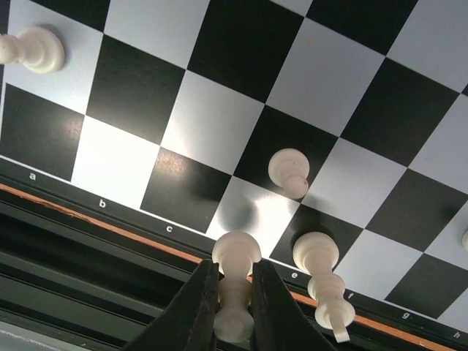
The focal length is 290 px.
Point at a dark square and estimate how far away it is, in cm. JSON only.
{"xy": [246, 36], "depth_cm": 9.9}
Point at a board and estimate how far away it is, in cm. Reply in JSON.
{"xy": [172, 102], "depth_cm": 10.9}
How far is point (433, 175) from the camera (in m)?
0.115
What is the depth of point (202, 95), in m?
0.107
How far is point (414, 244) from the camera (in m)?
0.128
